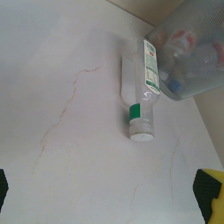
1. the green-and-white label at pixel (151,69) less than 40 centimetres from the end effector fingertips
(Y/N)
Y
